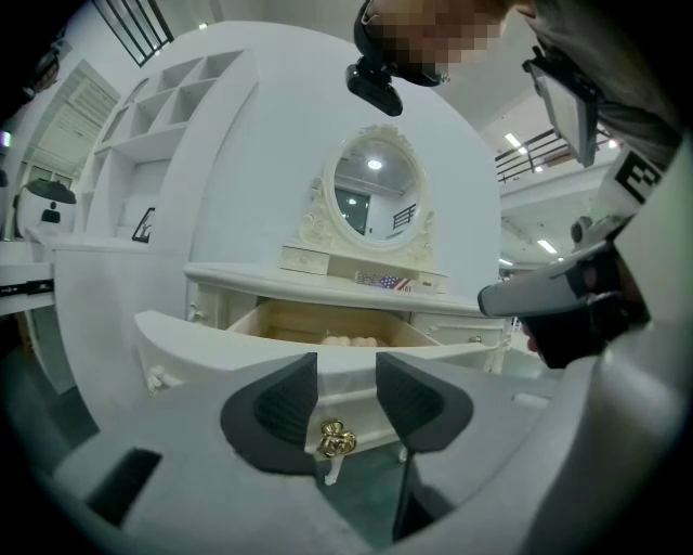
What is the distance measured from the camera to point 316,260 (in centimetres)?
56.5

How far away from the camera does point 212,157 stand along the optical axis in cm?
54.9

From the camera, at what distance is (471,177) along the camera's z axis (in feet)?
2.892

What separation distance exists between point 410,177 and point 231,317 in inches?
39.14

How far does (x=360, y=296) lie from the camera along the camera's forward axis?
0.989ft

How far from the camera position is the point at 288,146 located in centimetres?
64.6

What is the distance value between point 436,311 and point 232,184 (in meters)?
0.931

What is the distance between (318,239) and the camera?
26.36 inches

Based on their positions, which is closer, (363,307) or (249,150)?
(363,307)

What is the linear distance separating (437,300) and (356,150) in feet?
2.670

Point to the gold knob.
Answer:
(338, 439)

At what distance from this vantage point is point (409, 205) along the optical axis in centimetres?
80.2

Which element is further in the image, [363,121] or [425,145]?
[425,145]

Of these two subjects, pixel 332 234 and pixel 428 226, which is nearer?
pixel 332 234

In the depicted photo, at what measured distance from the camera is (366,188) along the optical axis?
0.751m

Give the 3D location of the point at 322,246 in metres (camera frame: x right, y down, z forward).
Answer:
(-0.104, -0.116, 0.677)

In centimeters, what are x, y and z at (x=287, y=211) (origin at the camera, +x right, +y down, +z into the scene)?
(-25.9, -27.3, 66.6)

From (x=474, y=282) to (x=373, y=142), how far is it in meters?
1.039
